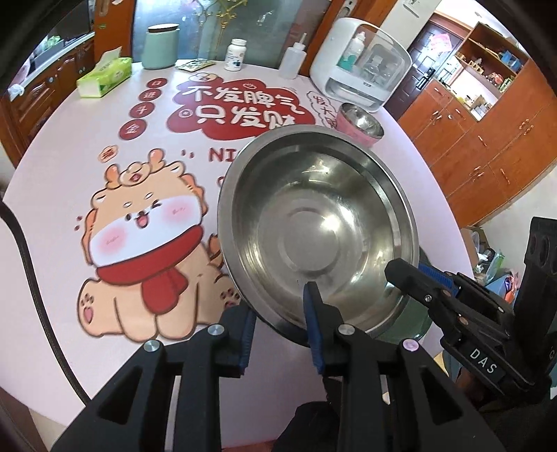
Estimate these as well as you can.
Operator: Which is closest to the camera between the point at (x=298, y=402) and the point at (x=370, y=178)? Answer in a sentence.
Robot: The point at (x=370, y=178) is nearer.
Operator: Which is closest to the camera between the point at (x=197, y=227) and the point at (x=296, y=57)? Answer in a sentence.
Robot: The point at (x=197, y=227) is nearer.
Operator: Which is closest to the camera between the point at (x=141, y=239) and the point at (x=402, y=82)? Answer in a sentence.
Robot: The point at (x=141, y=239) is nearer.
